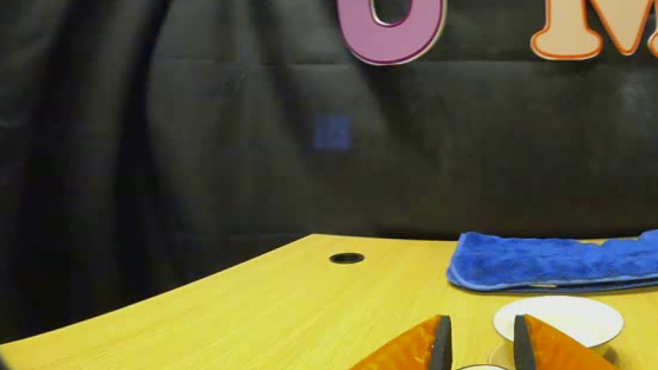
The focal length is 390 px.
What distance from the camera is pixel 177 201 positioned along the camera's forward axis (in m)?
0.747

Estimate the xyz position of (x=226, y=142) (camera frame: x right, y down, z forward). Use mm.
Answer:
(-210, -88, 737)

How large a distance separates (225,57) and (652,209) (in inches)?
33.83

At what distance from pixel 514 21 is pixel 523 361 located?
22.25 inches

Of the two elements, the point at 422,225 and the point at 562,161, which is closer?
the point at 562,161

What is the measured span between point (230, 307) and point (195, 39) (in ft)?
1.972

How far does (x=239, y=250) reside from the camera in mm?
757

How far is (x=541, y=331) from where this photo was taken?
0.398 ft

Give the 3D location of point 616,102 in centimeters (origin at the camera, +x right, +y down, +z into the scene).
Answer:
(42.3, -14.3, 43.4)

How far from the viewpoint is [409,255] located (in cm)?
57.2

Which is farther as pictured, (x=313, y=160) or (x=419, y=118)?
(x=313, y=160)

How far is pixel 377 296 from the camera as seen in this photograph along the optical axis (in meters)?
0.420

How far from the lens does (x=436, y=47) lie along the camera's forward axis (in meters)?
0.555

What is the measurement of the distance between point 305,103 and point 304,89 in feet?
0.100

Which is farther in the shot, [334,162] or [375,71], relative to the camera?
[334,162]

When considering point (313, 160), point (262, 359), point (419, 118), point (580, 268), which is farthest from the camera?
point (313, 160)

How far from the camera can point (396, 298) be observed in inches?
16.04

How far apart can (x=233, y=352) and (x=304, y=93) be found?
0.537 meters

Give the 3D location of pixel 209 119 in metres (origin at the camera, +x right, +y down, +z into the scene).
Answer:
(-0.249, -0.136, 0.731)

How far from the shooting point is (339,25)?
652 mm

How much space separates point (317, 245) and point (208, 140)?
314mm

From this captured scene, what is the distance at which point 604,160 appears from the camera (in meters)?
0.465

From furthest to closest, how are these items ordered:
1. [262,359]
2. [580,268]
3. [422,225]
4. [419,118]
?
[422,225], [419,118], [580,268], [262,359]
